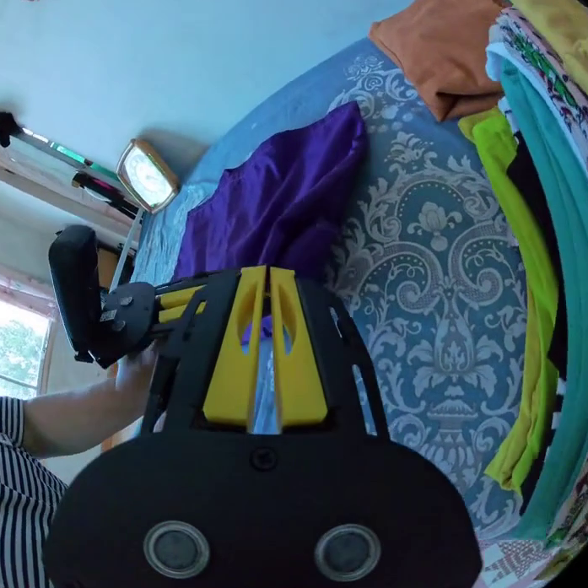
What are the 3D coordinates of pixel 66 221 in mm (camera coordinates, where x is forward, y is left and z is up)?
(2032, 2886, 889)

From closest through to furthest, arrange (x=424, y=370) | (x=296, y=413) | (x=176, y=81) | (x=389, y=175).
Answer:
(x=296, y=413), (x=424, y=370), (x=389, y=175), (x=176, y=81)

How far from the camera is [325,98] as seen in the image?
1.777 ft

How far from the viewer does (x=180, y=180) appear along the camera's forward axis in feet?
4.10

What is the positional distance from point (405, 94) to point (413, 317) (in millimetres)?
466

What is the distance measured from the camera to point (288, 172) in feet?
1.69

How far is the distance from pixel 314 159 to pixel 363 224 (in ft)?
0.70

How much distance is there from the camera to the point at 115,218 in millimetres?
2198

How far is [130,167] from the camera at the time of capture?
1.17m

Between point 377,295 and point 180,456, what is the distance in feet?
1.04

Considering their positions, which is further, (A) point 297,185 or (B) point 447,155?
(A) point 297,185

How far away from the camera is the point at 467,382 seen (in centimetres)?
21.9

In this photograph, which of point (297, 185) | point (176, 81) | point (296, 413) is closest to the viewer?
point (296, 413)

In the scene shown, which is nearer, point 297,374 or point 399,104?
point 297,374

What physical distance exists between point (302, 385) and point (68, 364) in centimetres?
447.0

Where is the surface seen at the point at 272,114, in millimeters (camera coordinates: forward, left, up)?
(712, 62, 653)

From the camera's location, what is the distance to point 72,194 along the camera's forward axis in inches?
65.12

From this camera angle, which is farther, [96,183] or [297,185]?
[96,183]

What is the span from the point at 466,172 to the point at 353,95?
39.2cm

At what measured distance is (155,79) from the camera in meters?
0.67

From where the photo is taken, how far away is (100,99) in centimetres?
70.3

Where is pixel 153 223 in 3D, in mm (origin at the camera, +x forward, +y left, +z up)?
(1394, 955, 474)

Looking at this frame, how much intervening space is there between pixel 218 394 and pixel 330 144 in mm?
502
